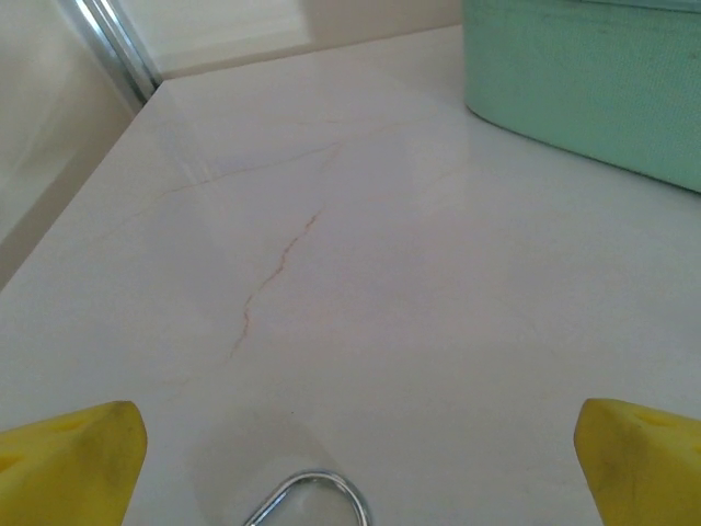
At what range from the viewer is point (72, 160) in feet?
1.236

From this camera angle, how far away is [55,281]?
0.273m

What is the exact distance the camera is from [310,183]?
275 millimetres

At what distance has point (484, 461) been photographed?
148mm

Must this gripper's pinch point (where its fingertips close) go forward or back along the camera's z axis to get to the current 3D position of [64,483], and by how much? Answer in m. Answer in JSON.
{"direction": "back", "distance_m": 0.023}

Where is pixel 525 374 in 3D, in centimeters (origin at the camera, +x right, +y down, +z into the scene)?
(6.7, 4.3, 16.4)

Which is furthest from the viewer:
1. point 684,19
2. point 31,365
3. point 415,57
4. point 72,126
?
point 72,126

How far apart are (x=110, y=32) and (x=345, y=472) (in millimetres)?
468

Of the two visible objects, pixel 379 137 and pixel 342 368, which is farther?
pixel 379 137

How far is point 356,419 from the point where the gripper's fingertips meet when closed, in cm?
8.0

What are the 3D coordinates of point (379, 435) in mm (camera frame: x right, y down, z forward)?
(11, 66, 163)

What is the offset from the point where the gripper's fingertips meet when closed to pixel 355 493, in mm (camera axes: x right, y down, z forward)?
(0, 47, 57)

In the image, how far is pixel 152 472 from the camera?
17.4 centimetres

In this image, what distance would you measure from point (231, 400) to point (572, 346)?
142mm

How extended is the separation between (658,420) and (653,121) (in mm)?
154

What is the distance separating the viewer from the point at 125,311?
0.239 meters

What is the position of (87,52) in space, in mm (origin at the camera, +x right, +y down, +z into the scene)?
(-255, -203, 412)

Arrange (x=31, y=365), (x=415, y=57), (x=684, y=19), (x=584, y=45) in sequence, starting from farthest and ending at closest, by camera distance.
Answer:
(x=415, y=57) > (x=31, y=365) > (x=584, y=45) > (x=684, y=19)

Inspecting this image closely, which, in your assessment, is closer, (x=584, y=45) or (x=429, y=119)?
(x=584, y=45)

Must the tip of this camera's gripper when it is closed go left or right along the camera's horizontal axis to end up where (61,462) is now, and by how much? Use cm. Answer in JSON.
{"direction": "left", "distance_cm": 4.9}

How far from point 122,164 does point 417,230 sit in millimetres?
265

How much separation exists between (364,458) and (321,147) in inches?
8.18

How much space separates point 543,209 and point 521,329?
7.1 cm

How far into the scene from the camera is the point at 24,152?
0.351m

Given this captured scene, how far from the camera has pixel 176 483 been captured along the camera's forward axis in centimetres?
16.9

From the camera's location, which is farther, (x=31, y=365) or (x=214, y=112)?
(x=214, y=112)

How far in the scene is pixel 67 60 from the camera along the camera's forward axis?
15.52 inches
